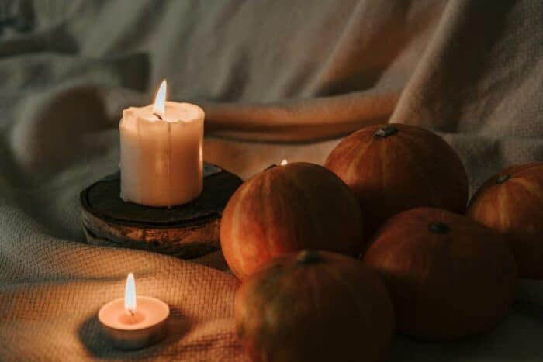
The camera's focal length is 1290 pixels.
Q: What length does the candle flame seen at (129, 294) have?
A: 2.3cm.
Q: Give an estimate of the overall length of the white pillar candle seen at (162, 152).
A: 8.3cm.
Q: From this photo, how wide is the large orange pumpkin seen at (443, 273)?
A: 8.5cm.
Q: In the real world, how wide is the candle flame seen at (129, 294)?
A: 0.6cm.
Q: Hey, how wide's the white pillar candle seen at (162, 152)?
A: 5.2cm.
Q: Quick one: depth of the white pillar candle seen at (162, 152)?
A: 84.3cm.
